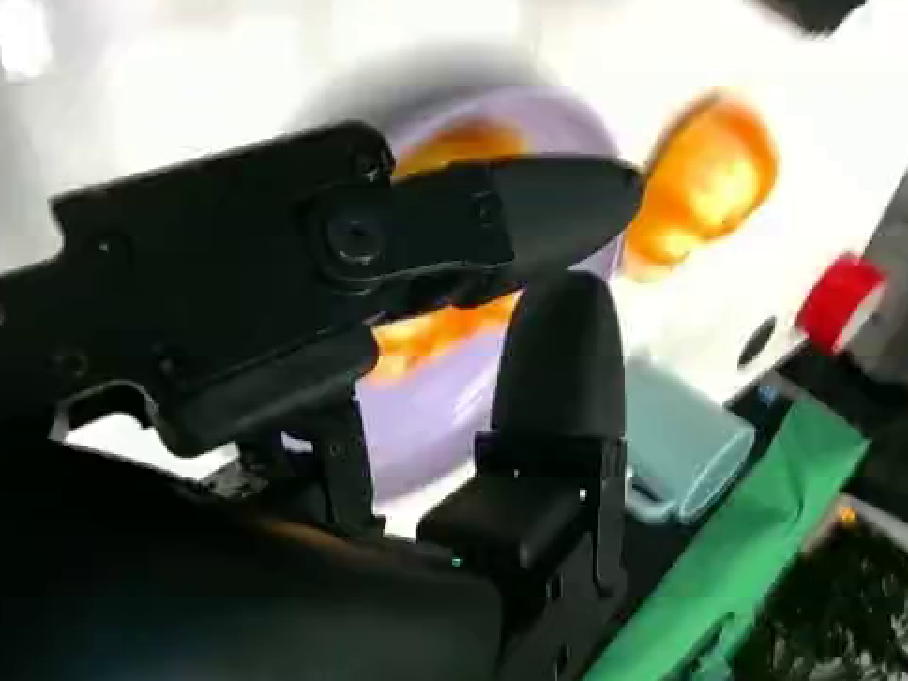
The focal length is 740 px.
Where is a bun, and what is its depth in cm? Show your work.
Location: (710, 171)
Endpoints: (625, 269), (761, 116)
Apparent size = sqrt((761 - 625)^2 + (269 - 116)^2) = 205 px
True size: about 10.2 cm
Distance from the camera = focal length * true size / apparent size = 740 * 10.2 / 205 = 36.8 cm
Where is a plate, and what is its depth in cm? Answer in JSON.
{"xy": [426, 406], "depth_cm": 35.3}
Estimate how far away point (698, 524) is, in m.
0.968
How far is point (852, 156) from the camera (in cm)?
58.8
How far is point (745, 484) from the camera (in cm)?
101.2
